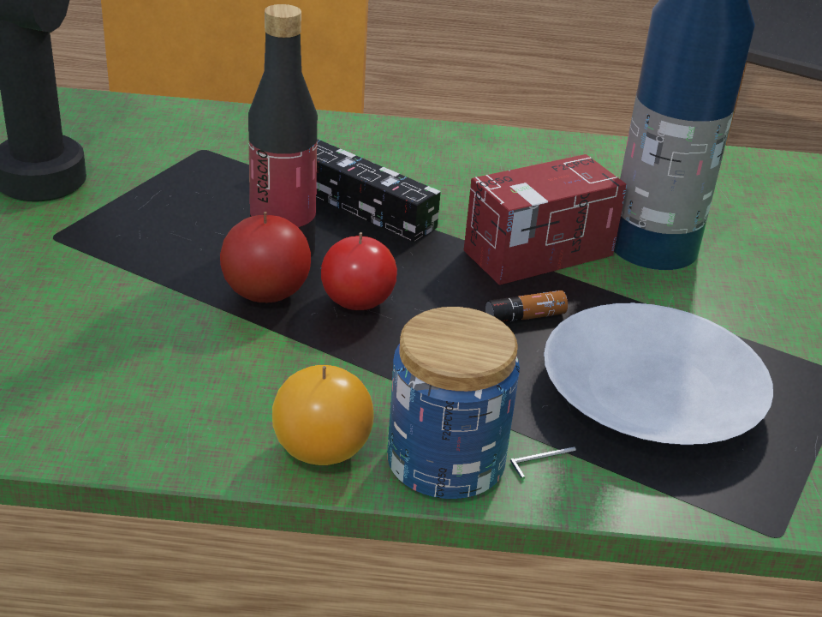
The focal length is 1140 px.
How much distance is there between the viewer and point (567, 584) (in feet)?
5.606

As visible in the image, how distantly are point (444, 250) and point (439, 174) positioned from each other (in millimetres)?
153

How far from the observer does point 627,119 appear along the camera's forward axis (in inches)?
120.79

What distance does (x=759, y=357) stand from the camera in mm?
934

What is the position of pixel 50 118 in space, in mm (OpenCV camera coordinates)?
(-345, -181, 1089)

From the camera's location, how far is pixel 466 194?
1.178m

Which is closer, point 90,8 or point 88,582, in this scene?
point 88,582

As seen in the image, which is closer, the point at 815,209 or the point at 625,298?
the point at 625,298

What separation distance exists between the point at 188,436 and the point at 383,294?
21.7 centimetres

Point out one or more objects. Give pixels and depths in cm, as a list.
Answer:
- bottle (283,128): 96.6 cm
- jar (452,402): 75.4 cm

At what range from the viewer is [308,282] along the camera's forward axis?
1026 millimetres

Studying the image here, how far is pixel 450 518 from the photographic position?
2.616 feet

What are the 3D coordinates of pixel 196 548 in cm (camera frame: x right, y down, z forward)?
(-32.4, 36.3, 171.9)

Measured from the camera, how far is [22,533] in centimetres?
172.2

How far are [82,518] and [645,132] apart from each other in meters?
1.132

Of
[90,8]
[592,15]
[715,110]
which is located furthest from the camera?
[592,15]

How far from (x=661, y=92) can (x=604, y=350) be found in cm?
23.3

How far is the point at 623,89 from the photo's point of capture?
3.231 meters
